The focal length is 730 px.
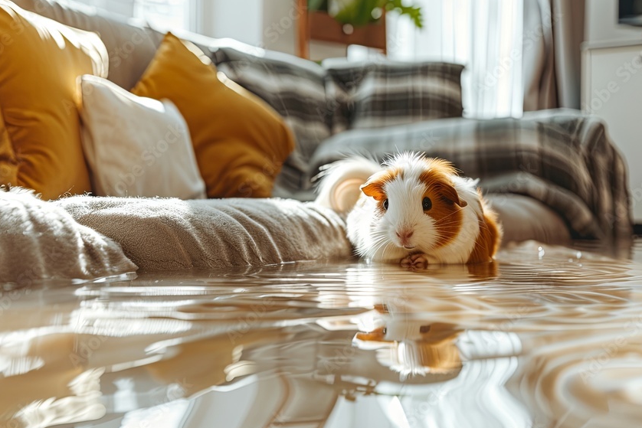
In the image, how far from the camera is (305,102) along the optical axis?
241 cm

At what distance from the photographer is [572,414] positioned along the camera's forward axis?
36 cm

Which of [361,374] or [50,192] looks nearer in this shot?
[361,374]

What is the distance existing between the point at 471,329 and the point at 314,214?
0.74m

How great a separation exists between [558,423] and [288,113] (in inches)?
80.3

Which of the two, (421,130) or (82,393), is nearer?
(82,393)

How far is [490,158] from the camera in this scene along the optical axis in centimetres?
212

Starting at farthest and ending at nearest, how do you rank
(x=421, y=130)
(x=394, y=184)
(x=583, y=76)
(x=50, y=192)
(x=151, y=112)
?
1. (x=583, y=76)
2. (x=421, y=130)
3. (x=151, y=112)
4. (x=50, y=192)
5. (x=394, y=184)

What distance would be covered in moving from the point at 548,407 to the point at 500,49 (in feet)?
13.4

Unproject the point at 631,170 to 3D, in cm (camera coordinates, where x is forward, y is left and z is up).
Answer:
(342, -145, 20)

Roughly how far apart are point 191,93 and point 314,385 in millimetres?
1585

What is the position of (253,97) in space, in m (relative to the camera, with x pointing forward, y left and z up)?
(2.05, 0.19, 0.33)

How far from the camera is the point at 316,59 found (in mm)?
3689

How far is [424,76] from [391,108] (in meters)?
0.18

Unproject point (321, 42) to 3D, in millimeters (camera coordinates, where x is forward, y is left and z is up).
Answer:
(3571, -2, 845)

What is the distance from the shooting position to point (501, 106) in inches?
169

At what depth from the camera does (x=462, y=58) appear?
4243 mm

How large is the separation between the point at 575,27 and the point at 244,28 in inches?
77.3

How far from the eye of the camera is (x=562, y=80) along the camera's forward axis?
4041 millimetres

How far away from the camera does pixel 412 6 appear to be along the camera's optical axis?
3.66 meters

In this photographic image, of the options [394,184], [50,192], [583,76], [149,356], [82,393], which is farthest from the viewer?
[583,76]

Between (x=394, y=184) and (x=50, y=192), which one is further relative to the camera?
(x=50, y=192)

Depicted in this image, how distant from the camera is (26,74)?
4.73ft
